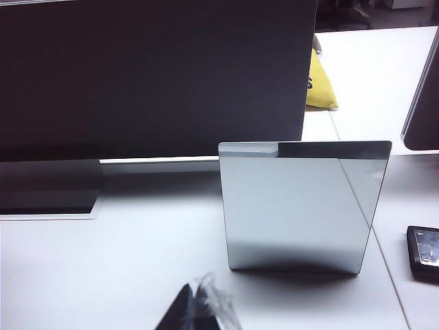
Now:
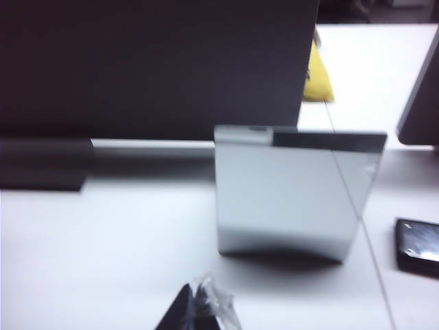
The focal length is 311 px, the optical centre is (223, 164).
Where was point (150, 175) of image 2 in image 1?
[157, 192]
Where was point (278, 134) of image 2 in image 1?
[282, 144]
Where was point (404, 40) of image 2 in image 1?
[404, 45]
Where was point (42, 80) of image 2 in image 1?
[47, 104]
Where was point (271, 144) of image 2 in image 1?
[277, 155]
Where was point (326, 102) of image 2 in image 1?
[329, 109]
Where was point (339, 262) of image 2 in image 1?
[353, 275]
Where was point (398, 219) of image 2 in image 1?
[410, 227]
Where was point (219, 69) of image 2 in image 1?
[221, 84]
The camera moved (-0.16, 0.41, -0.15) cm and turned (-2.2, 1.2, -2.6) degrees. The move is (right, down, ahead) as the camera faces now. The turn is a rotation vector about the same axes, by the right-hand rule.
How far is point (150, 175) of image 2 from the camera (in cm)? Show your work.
In image 1: (157, 192)
Lens distortion: small
Corrected for the turn = (157, 192) rotated by (2.2, -1.2, 2.6) degrees = (149, 177)
Parallax in y = 177 - 175 = 2 px, too small to triangulate
Depth ≈ 64.4 cm
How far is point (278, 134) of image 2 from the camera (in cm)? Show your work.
In image 1: (282, 144)
Lens distortion: small
Corrected for the turn = (282, 144) rotated by (2.2, -1.2, 2.6) degrees = (277, 135)
Parallax in x = 277 - 278 = -1 px, too small to triangulate
Depth ≈ 36.1 cm
